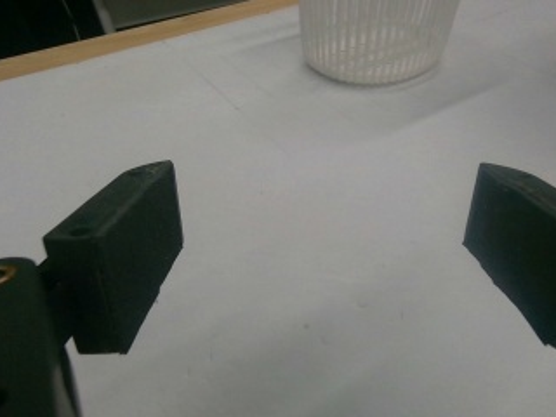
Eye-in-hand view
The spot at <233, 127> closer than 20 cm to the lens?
No.

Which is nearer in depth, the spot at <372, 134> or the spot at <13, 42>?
The spot at <372, 134>.

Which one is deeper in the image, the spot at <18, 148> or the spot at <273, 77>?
The spot at <273, 77>.

